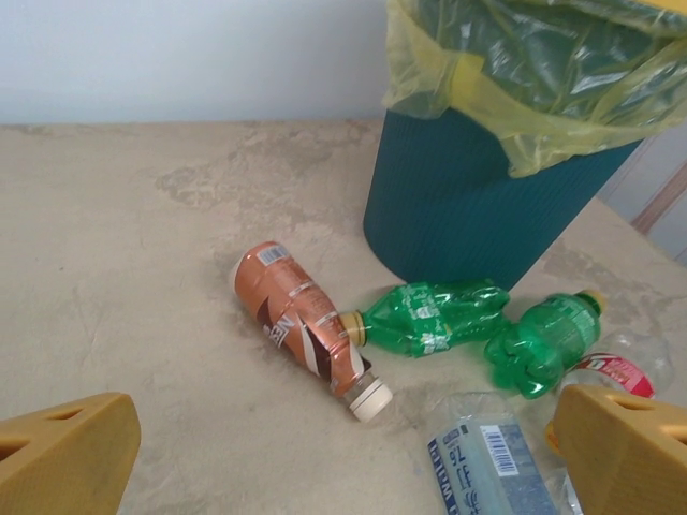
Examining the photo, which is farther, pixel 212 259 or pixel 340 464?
pixel 212 259

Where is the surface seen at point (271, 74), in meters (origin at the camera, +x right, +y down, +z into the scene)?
(-0.100, -0.266, 0.614)

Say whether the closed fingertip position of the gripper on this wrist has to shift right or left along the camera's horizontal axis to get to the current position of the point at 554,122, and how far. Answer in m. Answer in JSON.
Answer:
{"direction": "right", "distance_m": 0.129}

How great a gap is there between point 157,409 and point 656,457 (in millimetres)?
310

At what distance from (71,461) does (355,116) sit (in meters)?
0.70

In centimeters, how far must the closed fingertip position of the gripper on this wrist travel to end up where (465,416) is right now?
22.5

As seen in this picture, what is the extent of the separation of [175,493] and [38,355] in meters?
0.15

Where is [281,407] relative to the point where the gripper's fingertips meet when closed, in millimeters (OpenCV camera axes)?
(-45, 83, 228)

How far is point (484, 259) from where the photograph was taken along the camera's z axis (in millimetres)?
395

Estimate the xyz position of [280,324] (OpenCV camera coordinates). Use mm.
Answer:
(-45, 54, 326)

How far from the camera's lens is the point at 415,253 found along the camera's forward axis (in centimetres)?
41.8

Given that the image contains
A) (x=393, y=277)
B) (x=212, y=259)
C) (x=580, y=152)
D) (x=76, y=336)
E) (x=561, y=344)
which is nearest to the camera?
(x=580, y=152)

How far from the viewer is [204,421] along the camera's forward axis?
0.990 feet

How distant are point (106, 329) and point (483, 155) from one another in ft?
1.08

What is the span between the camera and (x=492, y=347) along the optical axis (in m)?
0.37

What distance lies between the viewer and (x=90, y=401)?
88mm

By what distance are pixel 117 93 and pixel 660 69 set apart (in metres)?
0.58

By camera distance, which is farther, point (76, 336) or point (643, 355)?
point (643, 355)

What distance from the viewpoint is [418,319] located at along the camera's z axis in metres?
0.37

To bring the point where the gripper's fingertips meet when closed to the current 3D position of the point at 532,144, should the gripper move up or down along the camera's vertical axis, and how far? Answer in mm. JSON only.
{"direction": "up", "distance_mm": 102}

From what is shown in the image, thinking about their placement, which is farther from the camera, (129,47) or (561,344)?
(129,47)

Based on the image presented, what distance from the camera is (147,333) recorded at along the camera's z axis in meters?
0.34

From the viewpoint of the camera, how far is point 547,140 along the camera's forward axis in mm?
255

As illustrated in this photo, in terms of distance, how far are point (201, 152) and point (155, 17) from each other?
0.17 metres

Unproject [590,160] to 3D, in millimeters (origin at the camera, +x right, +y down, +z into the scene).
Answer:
(188, -71, 310)

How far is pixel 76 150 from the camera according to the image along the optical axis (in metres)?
0.49

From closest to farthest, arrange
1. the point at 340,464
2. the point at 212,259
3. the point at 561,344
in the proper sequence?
the point at 340,464
the point at 561,344
the point at 212,259
